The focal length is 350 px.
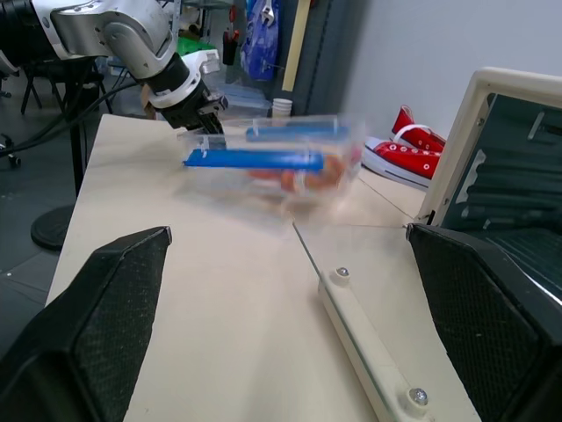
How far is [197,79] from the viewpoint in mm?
390

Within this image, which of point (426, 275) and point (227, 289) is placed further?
point (227, 289)

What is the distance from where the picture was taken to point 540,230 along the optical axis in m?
0.392

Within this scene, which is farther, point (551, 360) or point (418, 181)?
point (418, 181)

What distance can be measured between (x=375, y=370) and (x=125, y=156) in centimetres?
41.5

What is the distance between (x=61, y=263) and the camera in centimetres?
25.6

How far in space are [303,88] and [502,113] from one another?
2.980 ft

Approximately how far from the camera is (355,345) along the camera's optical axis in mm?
218

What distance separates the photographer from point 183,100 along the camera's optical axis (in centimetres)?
38.7

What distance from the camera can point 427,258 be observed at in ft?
0.302

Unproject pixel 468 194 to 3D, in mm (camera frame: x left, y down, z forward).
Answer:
(-195, -14, 349)

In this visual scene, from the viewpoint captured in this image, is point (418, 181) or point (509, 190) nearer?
point (509, 190)

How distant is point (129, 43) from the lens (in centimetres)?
33.0

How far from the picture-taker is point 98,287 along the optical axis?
6.5cm

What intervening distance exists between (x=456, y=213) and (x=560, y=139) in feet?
0.401

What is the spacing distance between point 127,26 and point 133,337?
334mm

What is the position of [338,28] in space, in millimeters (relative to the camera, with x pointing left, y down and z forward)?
(-195, -562, 1074)

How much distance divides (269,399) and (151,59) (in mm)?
324

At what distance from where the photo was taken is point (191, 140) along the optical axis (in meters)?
0.415

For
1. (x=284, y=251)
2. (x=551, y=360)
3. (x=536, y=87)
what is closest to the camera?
(x=551, y=360)

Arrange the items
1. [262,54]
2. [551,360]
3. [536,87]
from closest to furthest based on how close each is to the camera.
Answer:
1. [551,360]
2. [536,87]
3. [262,54]

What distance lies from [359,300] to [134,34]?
1.036ft

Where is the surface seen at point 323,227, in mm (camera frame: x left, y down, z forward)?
(-54, 20, 390)
